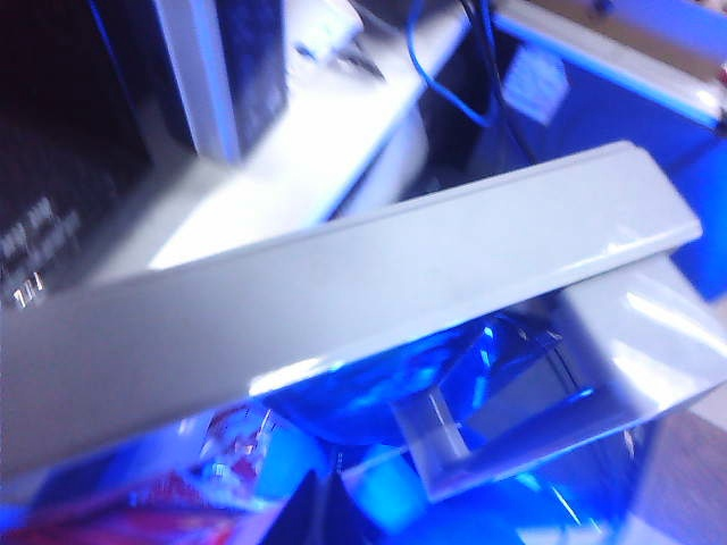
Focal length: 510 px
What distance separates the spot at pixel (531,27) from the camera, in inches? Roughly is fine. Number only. 23
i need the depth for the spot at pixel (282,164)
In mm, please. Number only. 449
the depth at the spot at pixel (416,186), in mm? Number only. 781
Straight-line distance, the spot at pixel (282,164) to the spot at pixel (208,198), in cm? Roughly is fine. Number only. 7
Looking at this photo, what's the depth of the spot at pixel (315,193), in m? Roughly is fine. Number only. 0.45
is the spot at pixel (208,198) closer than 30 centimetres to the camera nope
